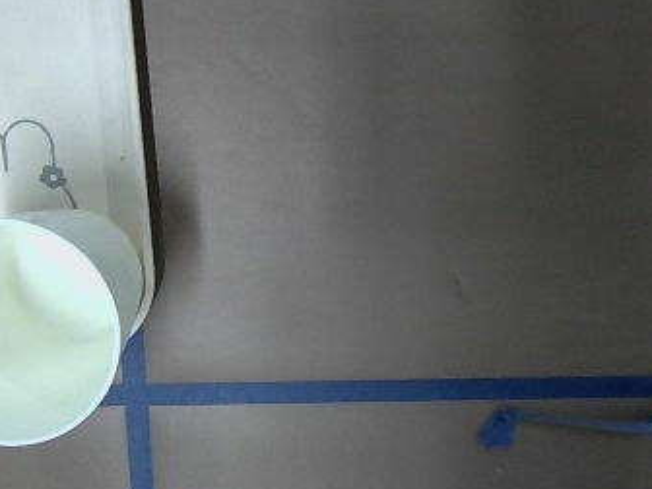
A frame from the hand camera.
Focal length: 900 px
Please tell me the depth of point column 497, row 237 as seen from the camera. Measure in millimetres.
370 millimetres

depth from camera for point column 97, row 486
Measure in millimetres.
398 millimetres

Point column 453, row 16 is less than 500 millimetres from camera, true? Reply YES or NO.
YES

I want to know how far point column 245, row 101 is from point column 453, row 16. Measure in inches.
3.5 inches

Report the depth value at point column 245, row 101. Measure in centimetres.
36.1 centimetres

